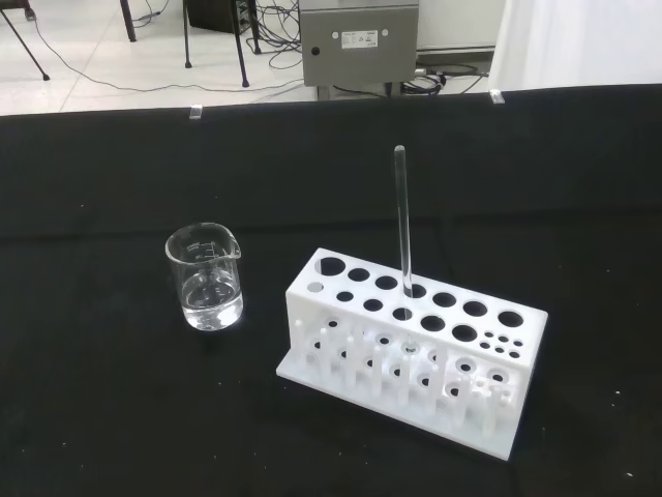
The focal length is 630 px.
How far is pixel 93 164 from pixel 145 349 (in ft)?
1.29

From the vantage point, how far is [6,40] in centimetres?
320.3

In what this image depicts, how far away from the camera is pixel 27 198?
2.860 ft

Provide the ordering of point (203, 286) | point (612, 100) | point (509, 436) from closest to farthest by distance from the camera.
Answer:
point (509, 436), point (203, 286), point (612, 100)

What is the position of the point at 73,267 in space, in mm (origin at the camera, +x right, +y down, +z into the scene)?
(-310, 22, 758)

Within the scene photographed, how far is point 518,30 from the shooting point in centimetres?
179.5

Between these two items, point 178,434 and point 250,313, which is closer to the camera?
point 178,434

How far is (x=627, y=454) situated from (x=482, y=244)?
0.29 metres

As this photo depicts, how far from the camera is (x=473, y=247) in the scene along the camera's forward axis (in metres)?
0.77

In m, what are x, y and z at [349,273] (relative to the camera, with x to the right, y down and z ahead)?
(0.015, 0.024, 0.612)

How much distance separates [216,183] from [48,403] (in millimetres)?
382

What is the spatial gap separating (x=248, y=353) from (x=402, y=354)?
171mm

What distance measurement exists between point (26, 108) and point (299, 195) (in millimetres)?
2230

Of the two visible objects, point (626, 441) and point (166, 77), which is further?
point (166, 77)

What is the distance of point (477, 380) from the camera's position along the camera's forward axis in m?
0.55

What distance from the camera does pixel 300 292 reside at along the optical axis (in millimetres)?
592

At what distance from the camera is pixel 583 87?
1.08 metres

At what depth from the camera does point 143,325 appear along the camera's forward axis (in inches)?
26.90

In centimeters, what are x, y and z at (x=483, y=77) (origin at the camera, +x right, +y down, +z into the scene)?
(64.7, -74.8, 275.2)

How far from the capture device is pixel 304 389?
61.3 cm

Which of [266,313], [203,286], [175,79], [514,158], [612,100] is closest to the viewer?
[203,286]

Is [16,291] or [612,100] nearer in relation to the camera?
[16,291]

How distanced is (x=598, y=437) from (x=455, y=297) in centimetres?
17.4
